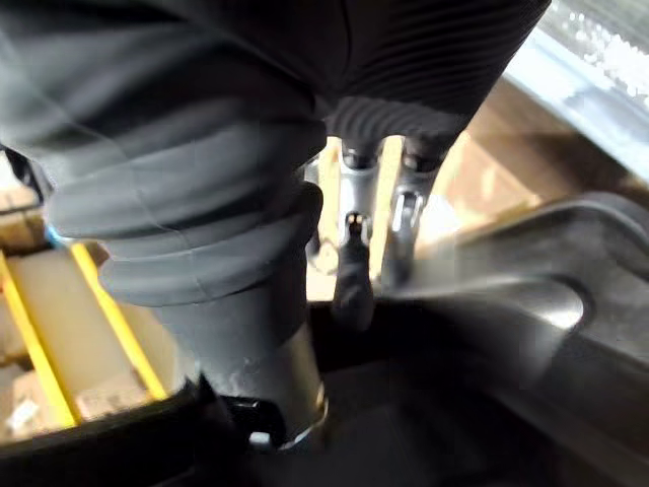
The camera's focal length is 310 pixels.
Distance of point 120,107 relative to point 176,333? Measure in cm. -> 5.3 centimetres.
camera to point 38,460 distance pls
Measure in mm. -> 69 millimetres.
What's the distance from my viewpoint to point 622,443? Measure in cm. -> 11.5 centimetres.
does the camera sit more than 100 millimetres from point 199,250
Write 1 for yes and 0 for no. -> 0
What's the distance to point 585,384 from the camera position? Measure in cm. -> 15.2 centimetres.
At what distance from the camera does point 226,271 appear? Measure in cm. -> 6.3 centimetres.
